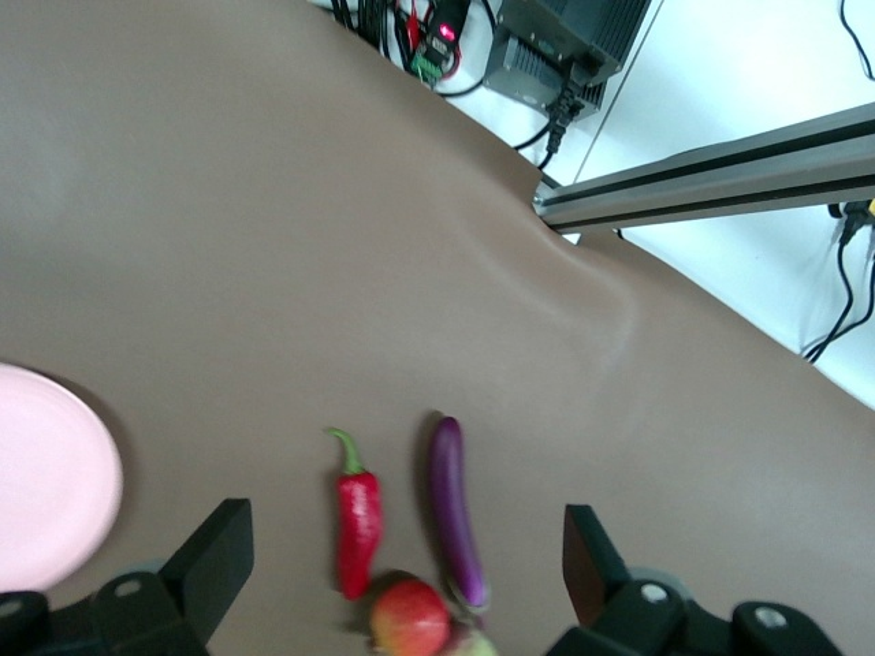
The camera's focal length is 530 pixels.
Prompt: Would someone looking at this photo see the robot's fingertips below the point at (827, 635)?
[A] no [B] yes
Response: A

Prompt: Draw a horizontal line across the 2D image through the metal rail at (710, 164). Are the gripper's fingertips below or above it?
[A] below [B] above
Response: A

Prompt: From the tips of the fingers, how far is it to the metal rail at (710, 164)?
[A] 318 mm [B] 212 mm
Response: A

